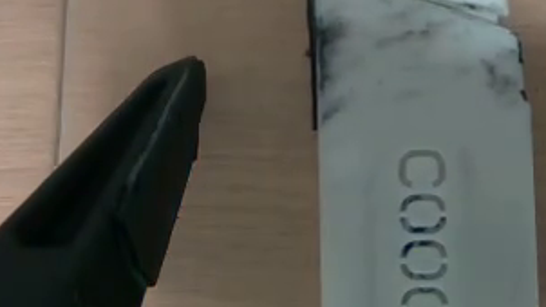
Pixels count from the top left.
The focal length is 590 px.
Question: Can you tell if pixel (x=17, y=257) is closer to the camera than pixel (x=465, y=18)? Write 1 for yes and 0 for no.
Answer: 1

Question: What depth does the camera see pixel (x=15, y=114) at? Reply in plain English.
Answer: Around 14.8 cm.

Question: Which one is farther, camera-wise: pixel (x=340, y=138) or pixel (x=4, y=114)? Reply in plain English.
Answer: Pixel (x=4, y=114), it's more distant.

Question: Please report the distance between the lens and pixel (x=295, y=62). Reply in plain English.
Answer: Looks like 13.3 cm.

